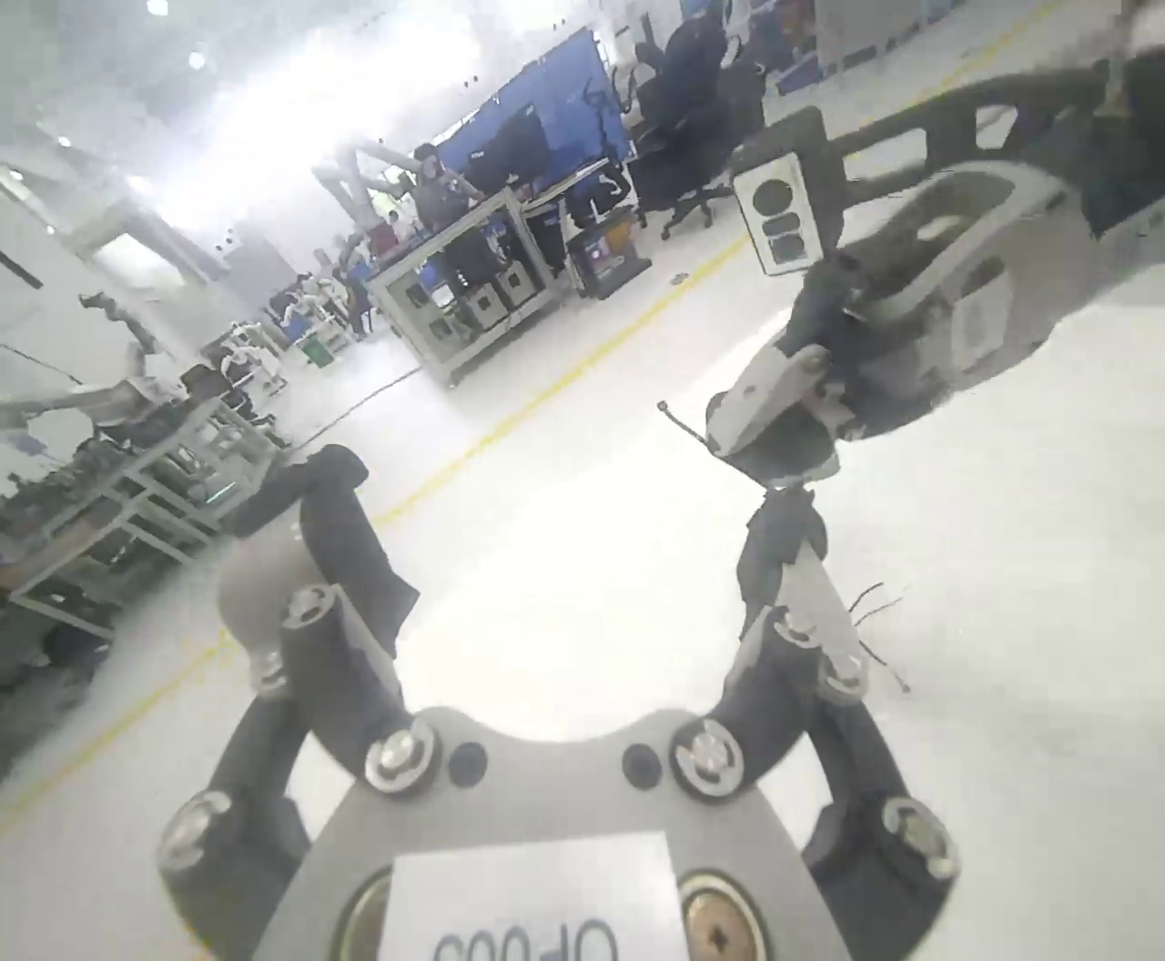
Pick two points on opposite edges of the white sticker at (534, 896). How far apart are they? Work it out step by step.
Actual size ≈ 3.3 cm
Edges: (390, 896), (678, 896)
Apparent size = 678 - 390 = 288 px
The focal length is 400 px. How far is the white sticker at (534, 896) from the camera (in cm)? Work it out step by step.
Distance from the camera = focal length × actual size / apparent size = 400 × 3.3 / 288 = 4.6 cm
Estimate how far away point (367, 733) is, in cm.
6.4
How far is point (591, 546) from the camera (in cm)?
51.5
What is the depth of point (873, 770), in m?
0.068
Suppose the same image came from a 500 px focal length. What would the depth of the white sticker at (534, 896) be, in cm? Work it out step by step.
Distance from the camera = focal length × actual size / apparent size = 500 × 3.3 / 288 = 5.7 cm
